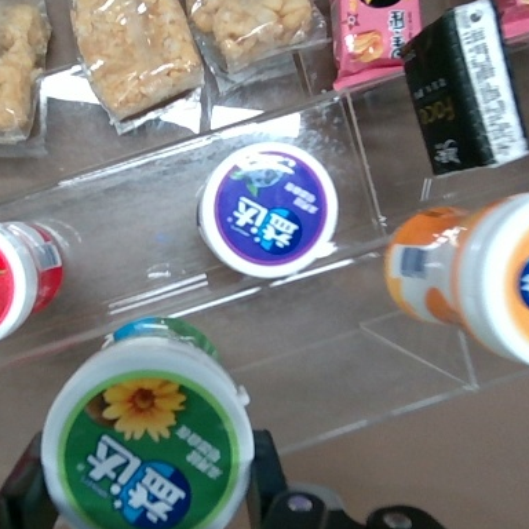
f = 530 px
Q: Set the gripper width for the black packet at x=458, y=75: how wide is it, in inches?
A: 1.9 in
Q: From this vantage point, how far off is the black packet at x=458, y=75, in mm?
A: 241 mm
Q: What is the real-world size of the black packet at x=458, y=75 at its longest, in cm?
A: 7.0 cm
